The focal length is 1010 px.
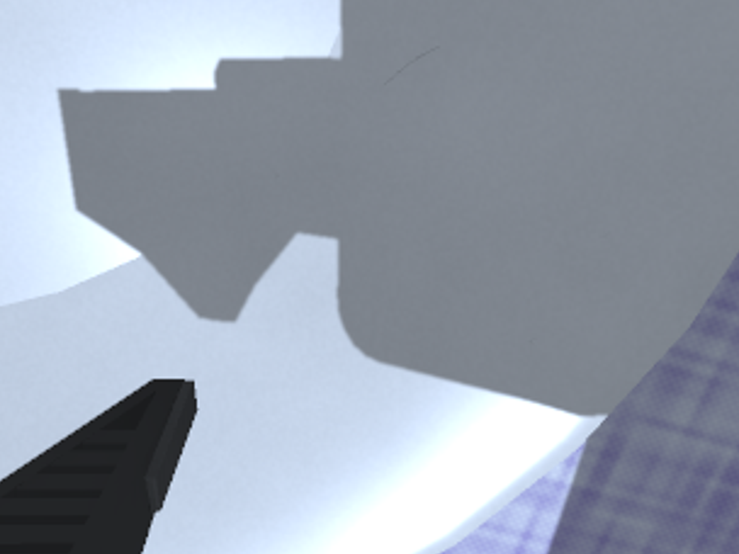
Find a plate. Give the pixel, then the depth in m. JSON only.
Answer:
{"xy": [171, 71], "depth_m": 0.130}

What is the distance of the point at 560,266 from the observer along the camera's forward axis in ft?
0.407

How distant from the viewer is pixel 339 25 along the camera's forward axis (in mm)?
127

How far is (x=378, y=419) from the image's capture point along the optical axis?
13.5 centimetres

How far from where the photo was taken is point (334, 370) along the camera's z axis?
13.7 centimetres

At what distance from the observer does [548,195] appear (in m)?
0.123

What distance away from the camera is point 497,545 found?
0.165m
